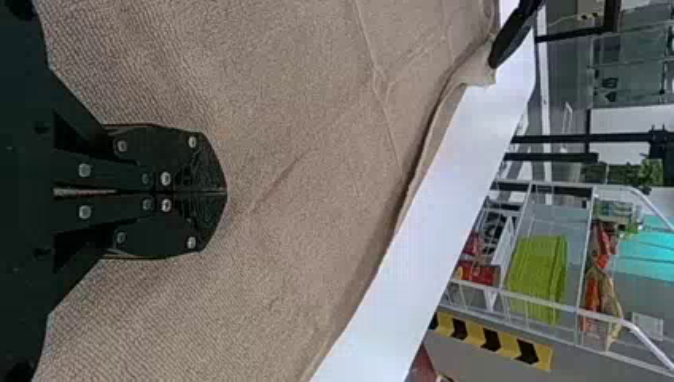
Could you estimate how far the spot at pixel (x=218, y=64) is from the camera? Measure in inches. Around 8.6 inches
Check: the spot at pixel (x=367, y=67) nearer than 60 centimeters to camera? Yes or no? Yes
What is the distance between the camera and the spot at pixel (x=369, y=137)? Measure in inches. Around 14.0 inches
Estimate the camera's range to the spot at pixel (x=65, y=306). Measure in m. Around 0.168 meters
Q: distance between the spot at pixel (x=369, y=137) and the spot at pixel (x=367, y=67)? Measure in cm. Around 6.9 centimeters
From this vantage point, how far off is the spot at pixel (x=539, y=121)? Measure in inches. Around 202.9 inches
